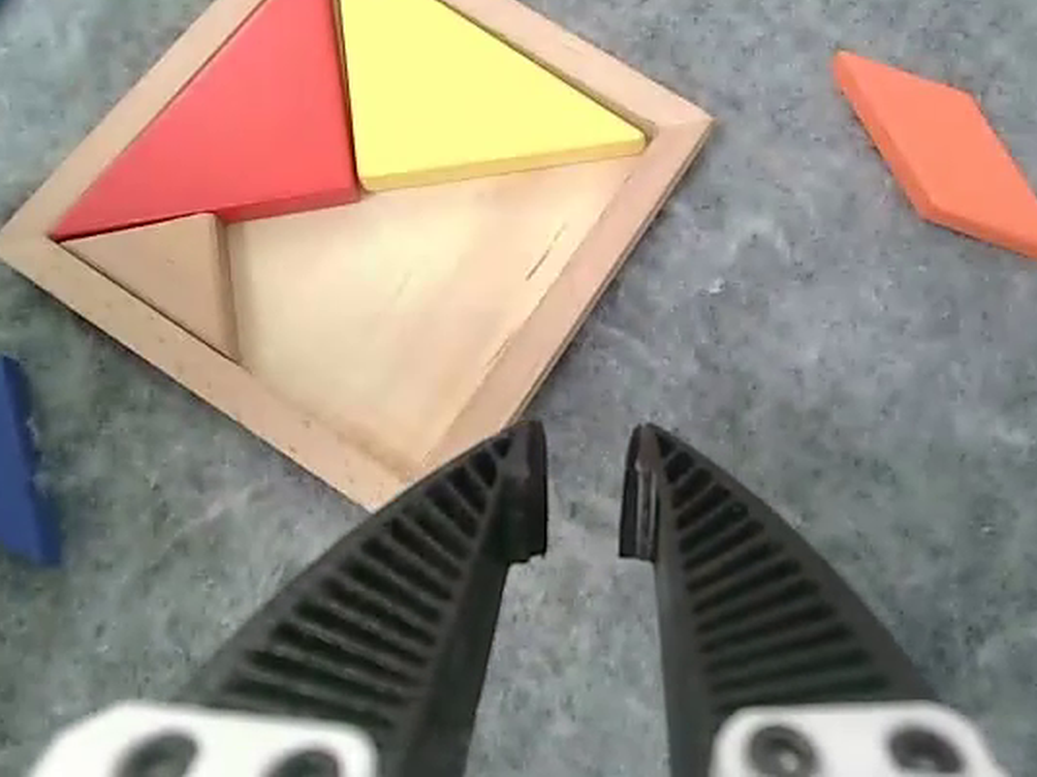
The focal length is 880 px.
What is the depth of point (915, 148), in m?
0.22
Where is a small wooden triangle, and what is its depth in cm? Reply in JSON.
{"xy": [177, 274], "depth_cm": 20.1}
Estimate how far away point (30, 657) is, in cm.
18.3
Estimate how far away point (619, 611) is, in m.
0.19
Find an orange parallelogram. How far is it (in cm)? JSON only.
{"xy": [948, 155], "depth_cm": 22.0}
